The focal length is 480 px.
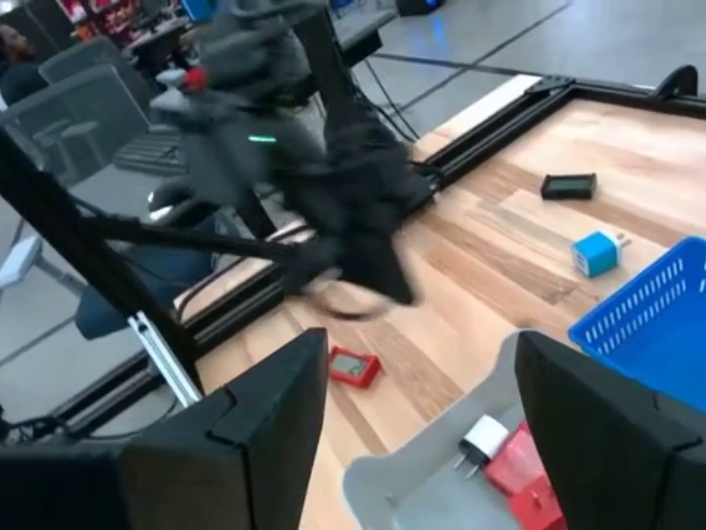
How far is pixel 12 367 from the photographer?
2835mm

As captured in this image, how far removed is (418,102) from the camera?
319.4 cm

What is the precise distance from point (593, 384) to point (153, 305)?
2.003 feet

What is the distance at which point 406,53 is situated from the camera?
412.3 cm

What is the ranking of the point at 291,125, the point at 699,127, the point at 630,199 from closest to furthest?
the point at 291,125 < the point at 630,199 < the point at 699,127

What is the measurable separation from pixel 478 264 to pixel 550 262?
0.279ft

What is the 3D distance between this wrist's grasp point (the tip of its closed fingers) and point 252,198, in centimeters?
25.5

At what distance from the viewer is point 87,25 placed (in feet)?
11.906

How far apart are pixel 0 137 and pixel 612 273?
62.2 cm

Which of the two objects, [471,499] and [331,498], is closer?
[471,499]

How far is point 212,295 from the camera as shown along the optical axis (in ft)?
2.490

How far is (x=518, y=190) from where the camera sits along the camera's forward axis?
25.89 inches

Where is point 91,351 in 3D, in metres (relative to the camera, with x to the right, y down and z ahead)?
(-1.390, 0.460, 2.603)

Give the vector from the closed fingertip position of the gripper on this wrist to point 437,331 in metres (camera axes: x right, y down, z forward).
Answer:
(0.078, 0.055, 0.416)

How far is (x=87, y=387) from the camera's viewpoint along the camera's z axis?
69.0 centimetres

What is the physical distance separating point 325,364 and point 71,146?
199.4 cm

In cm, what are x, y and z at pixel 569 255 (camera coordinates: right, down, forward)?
(24.7, -1.1, 52.6)

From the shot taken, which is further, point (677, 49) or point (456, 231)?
point (677, 49)

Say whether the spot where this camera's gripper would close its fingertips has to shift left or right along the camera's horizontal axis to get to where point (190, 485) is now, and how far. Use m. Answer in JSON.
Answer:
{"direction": "left", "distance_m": 0.032}

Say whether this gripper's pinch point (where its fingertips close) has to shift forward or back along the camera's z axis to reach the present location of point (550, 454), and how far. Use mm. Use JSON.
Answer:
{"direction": "back", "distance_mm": 22}

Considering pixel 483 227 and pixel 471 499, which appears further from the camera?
pixel 483 227

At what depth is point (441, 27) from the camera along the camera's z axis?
4329 millimetres

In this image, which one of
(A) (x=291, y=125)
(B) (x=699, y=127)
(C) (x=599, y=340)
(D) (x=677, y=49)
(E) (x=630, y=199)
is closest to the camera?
(A) (x=291, y=125)

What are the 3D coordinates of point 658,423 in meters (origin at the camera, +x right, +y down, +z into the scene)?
(0.041, 0.021, 0.061)

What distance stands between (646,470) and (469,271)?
0.527 meters

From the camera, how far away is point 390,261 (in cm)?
40.7

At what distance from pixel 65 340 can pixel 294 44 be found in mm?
2977
